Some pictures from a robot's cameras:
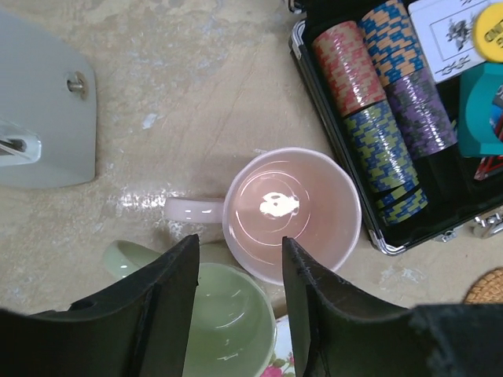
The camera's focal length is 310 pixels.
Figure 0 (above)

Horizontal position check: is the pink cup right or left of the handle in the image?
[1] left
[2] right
2
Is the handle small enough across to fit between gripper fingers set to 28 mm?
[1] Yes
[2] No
1
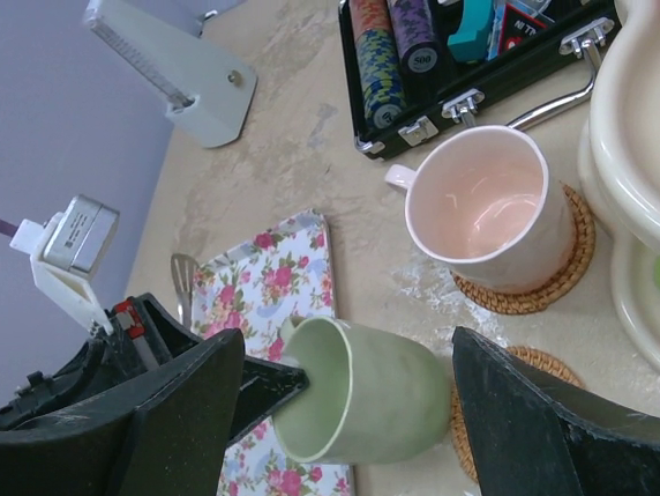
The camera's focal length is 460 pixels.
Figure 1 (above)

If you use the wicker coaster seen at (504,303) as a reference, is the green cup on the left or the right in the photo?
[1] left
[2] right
1
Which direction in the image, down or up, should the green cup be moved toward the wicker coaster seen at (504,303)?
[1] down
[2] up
2
